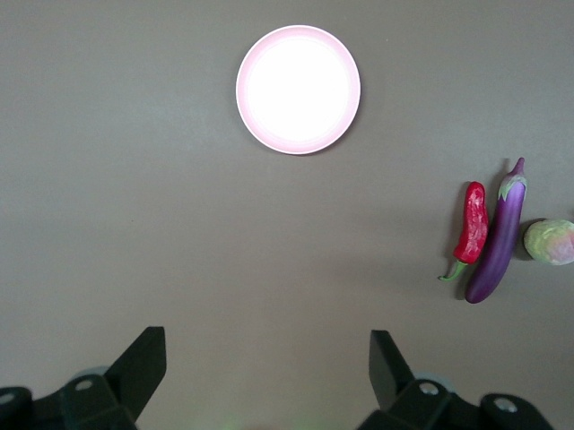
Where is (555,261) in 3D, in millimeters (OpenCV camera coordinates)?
(419, 67, 543)

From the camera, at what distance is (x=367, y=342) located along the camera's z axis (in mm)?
635

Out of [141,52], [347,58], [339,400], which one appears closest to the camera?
[347,58]

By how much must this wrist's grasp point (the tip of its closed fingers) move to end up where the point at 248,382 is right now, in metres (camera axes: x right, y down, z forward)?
(-0.068, 0.252, 0.497)

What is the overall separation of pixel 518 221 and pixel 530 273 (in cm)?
11.2

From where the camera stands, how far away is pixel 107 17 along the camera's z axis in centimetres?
57.3

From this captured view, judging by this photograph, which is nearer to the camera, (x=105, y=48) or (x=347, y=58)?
(x=347, y=58)

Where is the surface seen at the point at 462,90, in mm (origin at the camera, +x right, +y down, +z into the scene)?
(281, -209, 561)

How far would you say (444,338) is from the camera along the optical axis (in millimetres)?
627

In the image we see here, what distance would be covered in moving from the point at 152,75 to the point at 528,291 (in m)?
0.75

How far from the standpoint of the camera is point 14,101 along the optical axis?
603 millimetres

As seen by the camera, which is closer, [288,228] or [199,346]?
[288,228]

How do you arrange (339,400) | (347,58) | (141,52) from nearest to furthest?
1. (347,58)
2. (141,52)
3. (339,400)

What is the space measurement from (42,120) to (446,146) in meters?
0.70

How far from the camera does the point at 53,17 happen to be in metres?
0.58

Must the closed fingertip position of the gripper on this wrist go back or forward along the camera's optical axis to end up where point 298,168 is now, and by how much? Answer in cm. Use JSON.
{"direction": "forward", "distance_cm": 43.0}

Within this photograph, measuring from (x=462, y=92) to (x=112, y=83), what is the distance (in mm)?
585

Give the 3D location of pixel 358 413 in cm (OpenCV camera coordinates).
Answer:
(13.0, 37.0, 65.6)

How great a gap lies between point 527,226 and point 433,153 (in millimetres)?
208

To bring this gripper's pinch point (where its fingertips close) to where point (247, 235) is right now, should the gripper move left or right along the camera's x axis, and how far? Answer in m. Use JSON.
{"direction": "left", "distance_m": 0.065}

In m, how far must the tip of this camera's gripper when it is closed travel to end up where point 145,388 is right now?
0.06

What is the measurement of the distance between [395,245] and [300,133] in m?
0.26

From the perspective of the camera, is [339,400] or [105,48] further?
[339,400]

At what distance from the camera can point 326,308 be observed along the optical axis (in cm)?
63.0

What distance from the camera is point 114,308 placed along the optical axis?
654 mm

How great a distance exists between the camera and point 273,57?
1.827 ft

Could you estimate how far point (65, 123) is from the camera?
60.4 cm
